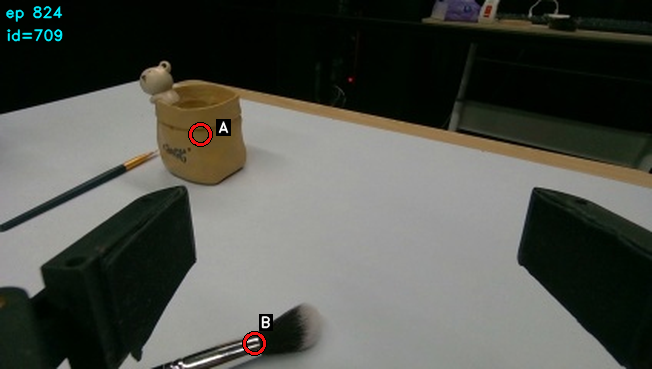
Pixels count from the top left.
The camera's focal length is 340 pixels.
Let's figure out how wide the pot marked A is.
3.0 inches
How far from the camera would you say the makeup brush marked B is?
6.6 inches
